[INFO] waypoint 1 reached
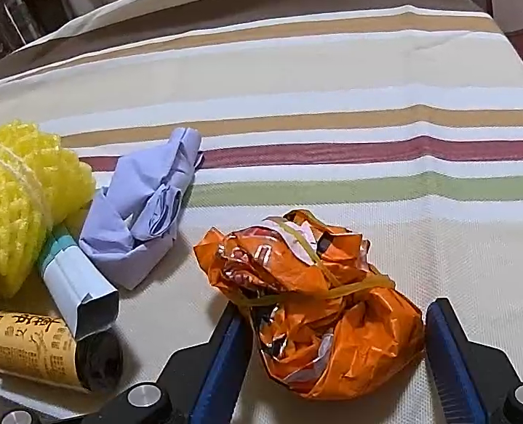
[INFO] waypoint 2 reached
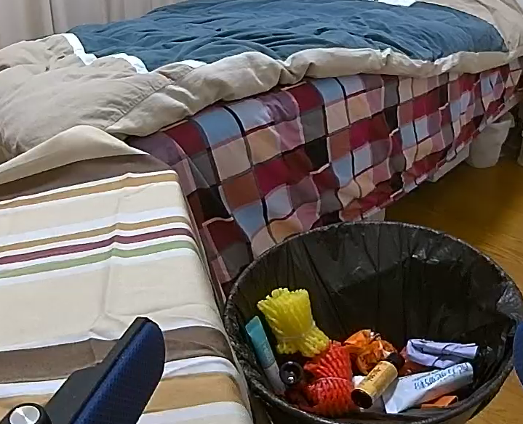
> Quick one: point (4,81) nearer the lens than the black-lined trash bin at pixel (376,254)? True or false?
false
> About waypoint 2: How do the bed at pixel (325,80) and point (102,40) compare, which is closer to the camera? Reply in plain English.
The bed at pixel (325,80).
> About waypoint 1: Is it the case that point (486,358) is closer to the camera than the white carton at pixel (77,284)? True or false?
true
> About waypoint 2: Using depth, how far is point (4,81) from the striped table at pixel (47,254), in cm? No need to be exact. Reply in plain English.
That's roughly 71 centimetres.
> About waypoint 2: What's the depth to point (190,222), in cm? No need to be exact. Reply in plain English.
It's 41 centimetres away.
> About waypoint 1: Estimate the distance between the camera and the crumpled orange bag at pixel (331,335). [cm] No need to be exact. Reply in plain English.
Around 10 centimetres.
